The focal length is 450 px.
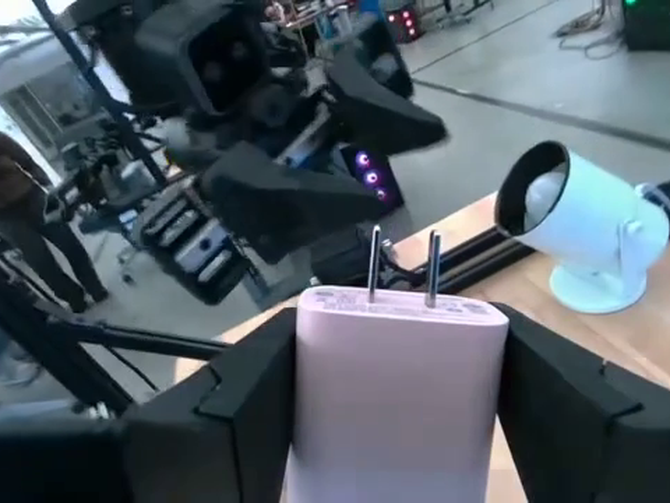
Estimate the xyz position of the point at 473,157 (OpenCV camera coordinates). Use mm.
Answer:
(898, -609, 2877)

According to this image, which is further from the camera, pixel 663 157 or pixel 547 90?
pixel 547 90

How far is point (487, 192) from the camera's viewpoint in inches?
96.58

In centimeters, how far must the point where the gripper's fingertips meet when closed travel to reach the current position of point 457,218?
70.0

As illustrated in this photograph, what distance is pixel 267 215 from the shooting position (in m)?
0.22

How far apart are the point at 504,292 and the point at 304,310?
0.56 metres

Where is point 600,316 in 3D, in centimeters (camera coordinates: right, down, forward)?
(30.1, 7.3, 49.7)

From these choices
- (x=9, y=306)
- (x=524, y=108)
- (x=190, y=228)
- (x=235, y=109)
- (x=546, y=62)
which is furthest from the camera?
(x=546, y=62)

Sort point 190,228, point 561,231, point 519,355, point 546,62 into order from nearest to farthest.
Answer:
1. point 519,355
2. point 190,228
3. point 561,231
4. point 546,62

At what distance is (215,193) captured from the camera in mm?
206

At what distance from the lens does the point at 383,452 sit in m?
0.09

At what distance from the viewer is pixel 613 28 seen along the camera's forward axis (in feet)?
11.79

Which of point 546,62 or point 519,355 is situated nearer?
point 519,355

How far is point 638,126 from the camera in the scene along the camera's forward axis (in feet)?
7.70

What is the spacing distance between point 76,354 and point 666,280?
700 mm

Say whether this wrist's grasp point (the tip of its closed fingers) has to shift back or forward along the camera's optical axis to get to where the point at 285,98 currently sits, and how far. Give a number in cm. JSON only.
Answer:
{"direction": "forward", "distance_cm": 13.4}

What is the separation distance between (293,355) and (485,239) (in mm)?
627

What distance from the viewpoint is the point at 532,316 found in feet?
1.77

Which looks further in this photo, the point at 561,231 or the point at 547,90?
the point at 547,90

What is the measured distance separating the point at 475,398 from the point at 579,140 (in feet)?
9.36

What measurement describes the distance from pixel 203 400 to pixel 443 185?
280.5 centimetres

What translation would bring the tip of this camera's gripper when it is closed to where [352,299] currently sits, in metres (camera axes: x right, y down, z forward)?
(-0.011, -0.008, -0.014)

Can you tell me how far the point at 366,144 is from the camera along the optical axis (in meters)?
0.25

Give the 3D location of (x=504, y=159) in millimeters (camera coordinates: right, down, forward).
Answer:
(1020, -550, 2669)

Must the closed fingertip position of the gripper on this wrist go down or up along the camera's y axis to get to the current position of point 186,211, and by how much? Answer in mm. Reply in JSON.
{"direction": "up", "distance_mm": 36}

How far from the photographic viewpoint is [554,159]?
0.46 meters
